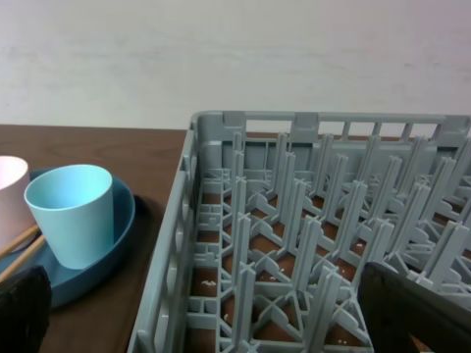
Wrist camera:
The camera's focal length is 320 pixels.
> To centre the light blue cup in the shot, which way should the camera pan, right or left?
Left
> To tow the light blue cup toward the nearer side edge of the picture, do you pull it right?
No
